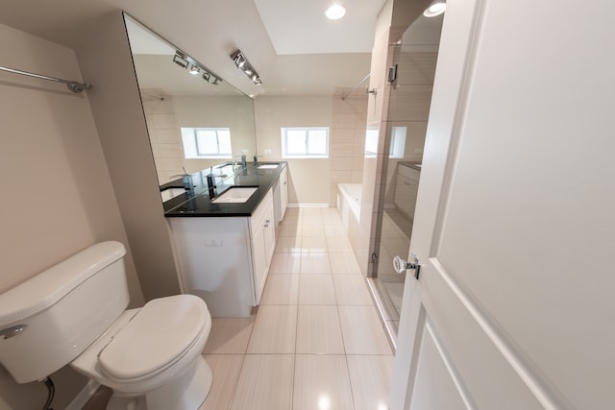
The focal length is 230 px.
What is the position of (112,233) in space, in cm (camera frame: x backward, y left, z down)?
(-142, 121, 18)

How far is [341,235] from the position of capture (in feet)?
11.1

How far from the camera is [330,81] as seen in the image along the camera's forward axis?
11.0 ft

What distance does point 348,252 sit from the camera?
2.90 m

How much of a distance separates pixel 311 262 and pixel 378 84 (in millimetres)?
1931

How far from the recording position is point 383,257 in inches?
82.4

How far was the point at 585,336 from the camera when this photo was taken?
34 centimetres

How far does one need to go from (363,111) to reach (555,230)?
3936 millimetres

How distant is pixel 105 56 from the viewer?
1202 mm

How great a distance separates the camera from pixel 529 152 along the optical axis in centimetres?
42

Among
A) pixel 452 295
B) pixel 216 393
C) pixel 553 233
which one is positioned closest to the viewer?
pixel 553 233

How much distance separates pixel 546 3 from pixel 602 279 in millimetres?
461

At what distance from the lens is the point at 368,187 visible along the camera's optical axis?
220 centimetres

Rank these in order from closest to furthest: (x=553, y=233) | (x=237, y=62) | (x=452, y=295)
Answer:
(x=553, y=233) < (x=452, y=295) < (x=237, y=62)

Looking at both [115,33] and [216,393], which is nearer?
[115,33]

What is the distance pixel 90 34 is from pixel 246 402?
2109 mm

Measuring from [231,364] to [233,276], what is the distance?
0.57 meters

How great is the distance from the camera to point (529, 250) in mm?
426

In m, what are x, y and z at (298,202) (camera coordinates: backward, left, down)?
(-4.49, 0.18, -0.06)

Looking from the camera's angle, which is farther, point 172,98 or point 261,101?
point 261,101

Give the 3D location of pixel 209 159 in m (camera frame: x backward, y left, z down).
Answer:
(-2.38, 1.02, -0.47)

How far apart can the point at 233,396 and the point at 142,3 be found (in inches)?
84.8

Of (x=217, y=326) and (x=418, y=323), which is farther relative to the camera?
(x=217, y=326)
